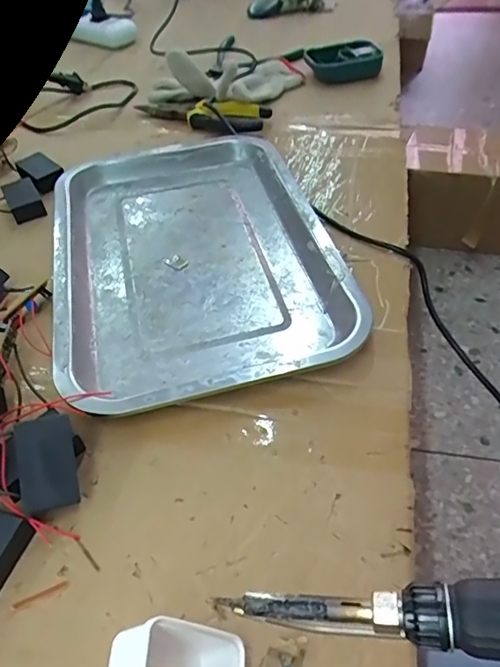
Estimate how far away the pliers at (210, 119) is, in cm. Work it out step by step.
Opposite edges: (149, 116), (271, 110)
Actual size across the view: about 14.1 cm
Size in the image = sqrt((271 - 149)^2 + (116 - 110)^2) = 122 px
Focal length: about 510 px
Distance from the camera = focal length * actual size / size in the image = 510 * 14.1 / 122 = 58.9 cm
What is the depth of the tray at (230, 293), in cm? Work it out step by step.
Opposite edges: (52, 307), (371, 309)
Actual size across the view: about 26.0 cm
Size in the image = sqrt((371 - 52)^2 + (309 - 307)^2) = 319 px
Distance from the camera = focal length * actual size / size in the image = 510 * 26.0 / 319 = 41.6 cm
